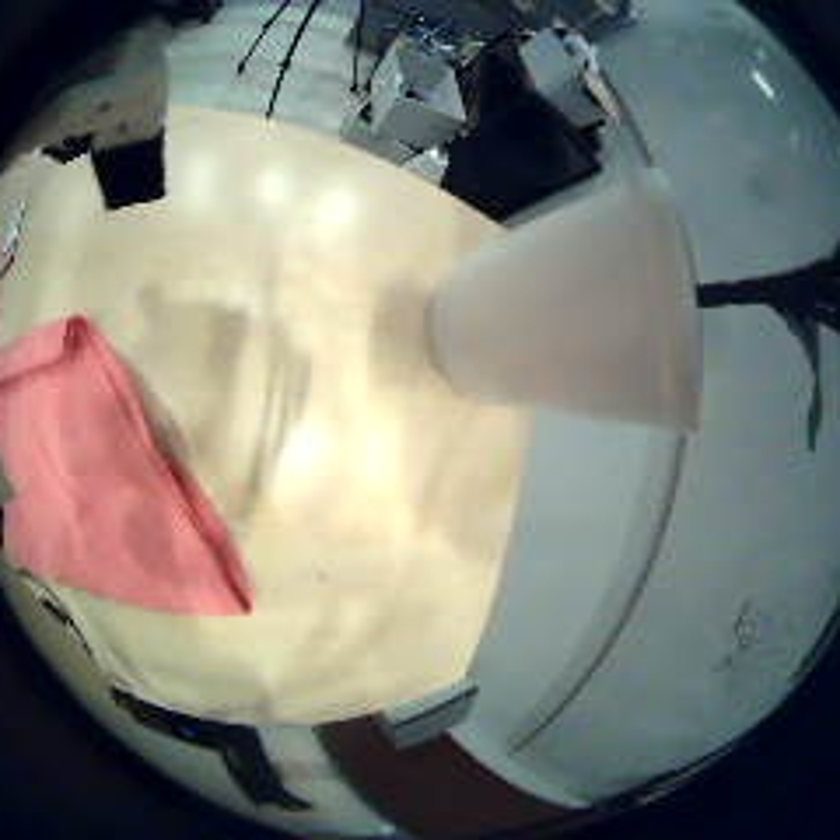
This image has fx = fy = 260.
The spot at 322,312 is 0.0 inches above the table.
